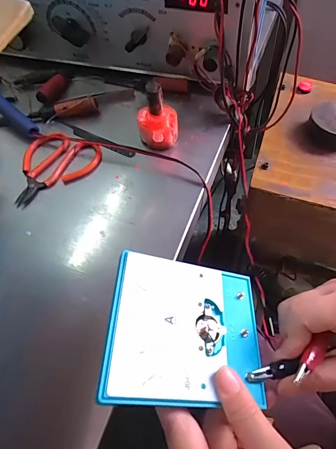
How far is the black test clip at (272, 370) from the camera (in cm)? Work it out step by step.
Endpoints: (245, 380), (300, 364)
True size ≈ 4.1 cm
Apparent size = √((300 − 245)² + (380 − 364)²) = 57 px
Focal length ≈ 320 px
Distance = focal length × true size / apparent size = 320 × 4.1 / 57 = 23.0 cm
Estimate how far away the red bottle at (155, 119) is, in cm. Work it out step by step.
Endpoints: (154, 80), (158, 150)
True size ≈ 8.1 cm
Apparent size = √((158 − 154)² + (150 − 80)²) = 70 px
Distance = focal length × true size / apparent size = 320 × 8.1 / 70 = 37.0 cm
